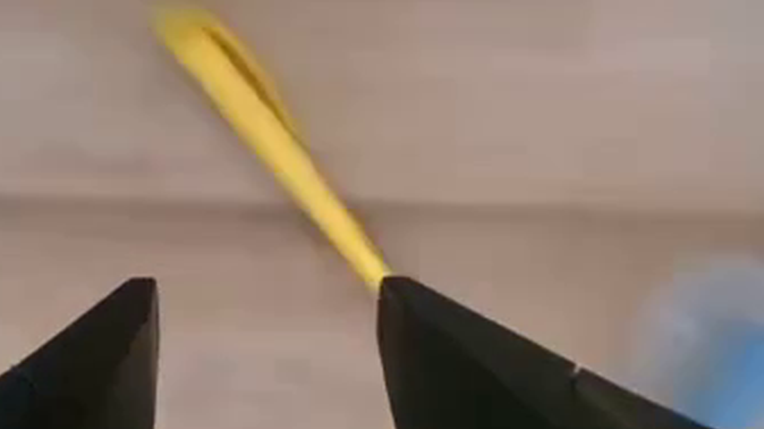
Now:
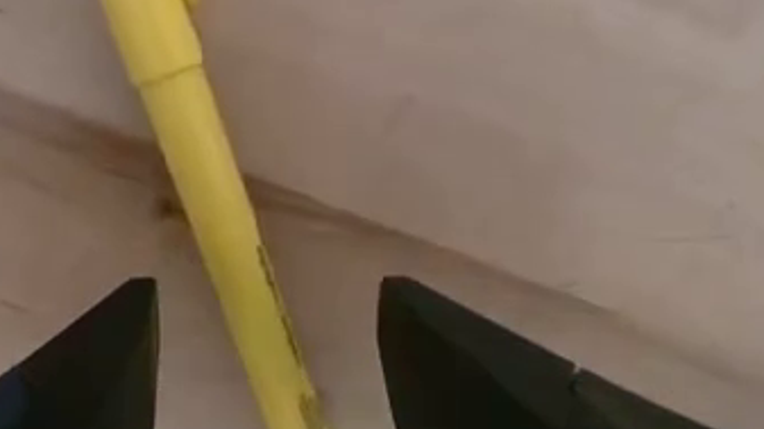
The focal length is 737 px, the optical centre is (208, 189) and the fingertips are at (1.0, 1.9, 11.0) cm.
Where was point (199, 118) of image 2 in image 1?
[309, 176]
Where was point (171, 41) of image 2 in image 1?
[283, 146]
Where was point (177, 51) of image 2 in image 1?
[288, 149]
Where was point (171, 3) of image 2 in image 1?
[274, 127]
